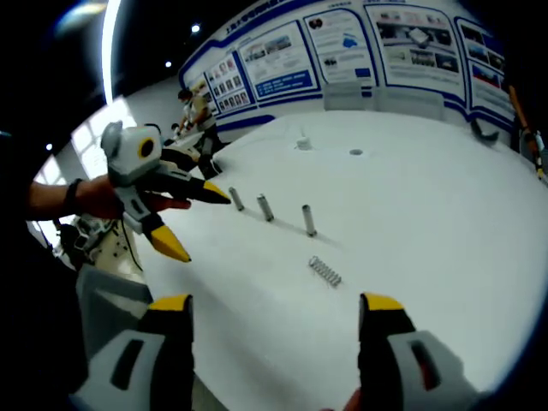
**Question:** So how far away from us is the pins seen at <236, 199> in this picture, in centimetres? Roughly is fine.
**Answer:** 38

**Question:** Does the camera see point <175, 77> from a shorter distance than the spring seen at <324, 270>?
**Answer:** No

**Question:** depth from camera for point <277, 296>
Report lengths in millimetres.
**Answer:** 223

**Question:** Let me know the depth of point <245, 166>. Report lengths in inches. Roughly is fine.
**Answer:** 23

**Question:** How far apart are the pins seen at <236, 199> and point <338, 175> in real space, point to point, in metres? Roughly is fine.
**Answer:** 0.24

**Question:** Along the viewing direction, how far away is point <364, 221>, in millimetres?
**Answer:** 274

